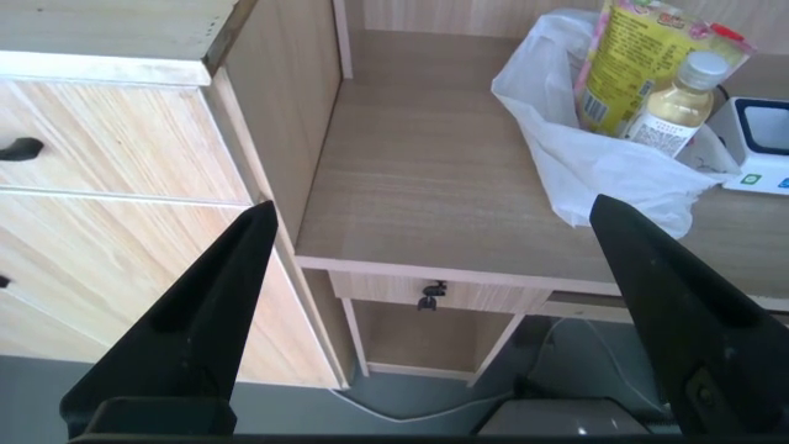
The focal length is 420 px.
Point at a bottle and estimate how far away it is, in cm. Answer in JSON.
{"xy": [667, 122], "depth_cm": 42.0}
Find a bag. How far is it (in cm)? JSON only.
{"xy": [589, 164], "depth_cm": 44.7}
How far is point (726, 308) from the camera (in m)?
0.084
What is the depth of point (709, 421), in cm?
8.1
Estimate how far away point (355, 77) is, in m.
0.642
